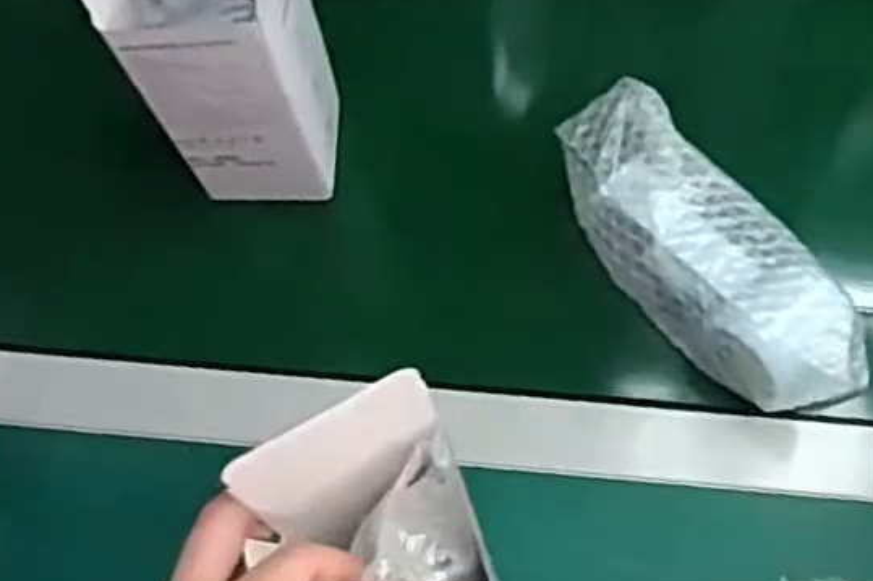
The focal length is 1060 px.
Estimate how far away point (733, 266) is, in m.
0.538
